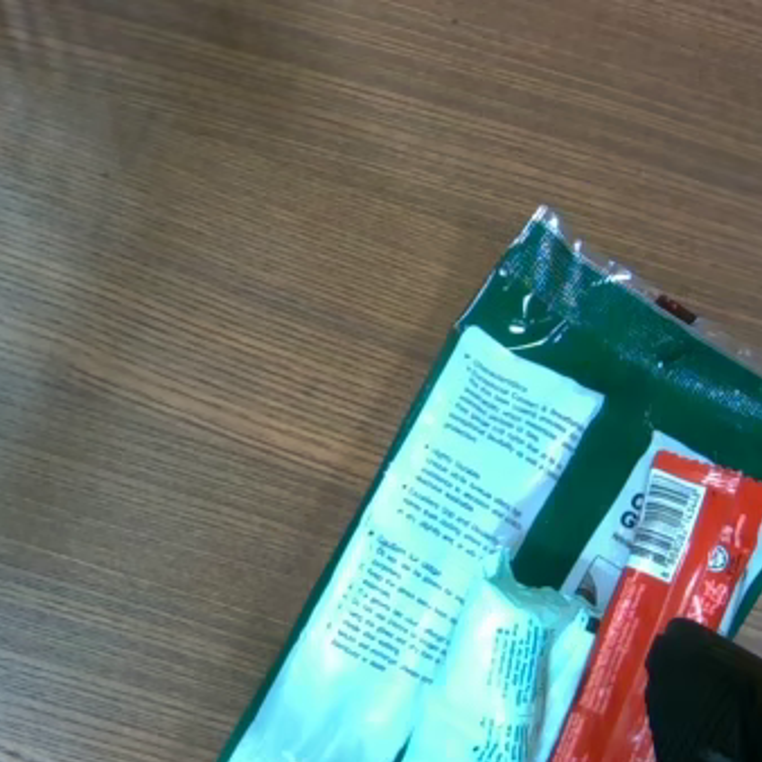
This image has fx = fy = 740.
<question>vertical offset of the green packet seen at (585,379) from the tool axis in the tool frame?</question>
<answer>Go 26 mm down.</answer>
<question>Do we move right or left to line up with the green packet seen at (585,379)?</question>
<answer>The green packet seen at (585,379)? right.</answer>
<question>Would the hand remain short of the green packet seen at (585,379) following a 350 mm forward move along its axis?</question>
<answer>no</answer>
